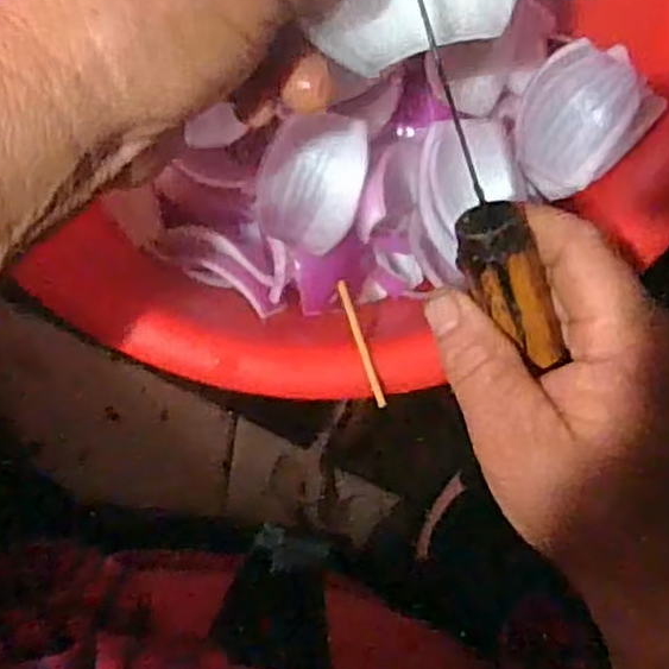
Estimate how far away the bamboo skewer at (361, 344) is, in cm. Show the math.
Endpoints: (339, 281), (383, 407)
Physical size ≈ 5.6 cm
Size in the image = sqrt((383 - 339)^2 + (407 - 281)^2) = 133 px
Focal length ≈ 790 px
Depth = focal length * physical size / size in the image = 790 * 5.6 / 133 = 33.3 cm
